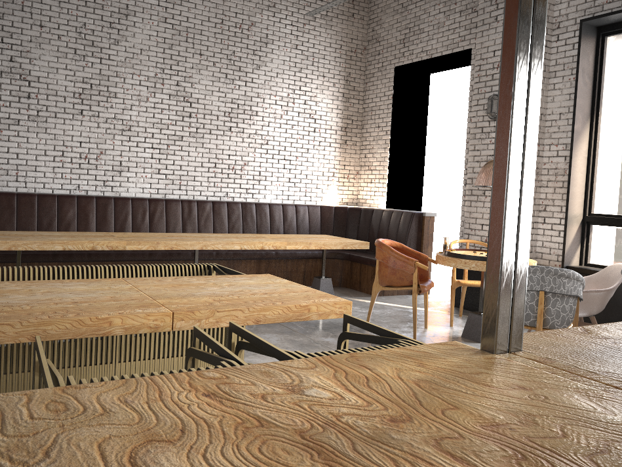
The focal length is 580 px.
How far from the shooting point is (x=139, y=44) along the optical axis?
25.2 ft

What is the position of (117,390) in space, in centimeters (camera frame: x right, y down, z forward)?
(-28, 22, 84)

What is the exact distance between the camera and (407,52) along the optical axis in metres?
8.72

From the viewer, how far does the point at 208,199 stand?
27.2 feet

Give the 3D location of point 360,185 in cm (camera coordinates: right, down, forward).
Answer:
(82, -81, 973)

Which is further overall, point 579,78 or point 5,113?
point 5,113

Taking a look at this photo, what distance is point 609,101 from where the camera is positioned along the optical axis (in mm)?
6316

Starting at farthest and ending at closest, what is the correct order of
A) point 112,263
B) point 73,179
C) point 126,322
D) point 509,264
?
point 73,179
point 112,263
point 126,322
point 509,264

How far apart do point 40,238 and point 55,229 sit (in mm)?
1475

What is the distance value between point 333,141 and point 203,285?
250 inches

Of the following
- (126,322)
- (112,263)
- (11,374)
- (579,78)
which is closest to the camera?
(126,322)

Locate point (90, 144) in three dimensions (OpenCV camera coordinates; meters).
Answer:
(-2.86, -1.15, 7.50)

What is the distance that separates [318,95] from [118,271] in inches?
227

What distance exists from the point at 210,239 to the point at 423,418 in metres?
5.76

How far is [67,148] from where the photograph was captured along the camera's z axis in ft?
24.1

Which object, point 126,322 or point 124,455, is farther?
point 126,322

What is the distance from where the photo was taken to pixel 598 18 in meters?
6.05

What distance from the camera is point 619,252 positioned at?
6.22 metres

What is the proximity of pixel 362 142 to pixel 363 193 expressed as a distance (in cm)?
87

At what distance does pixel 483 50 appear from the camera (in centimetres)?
700

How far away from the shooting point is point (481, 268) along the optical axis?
521cm

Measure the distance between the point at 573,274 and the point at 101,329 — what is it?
10.5 ft

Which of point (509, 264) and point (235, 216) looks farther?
point (235, 216)
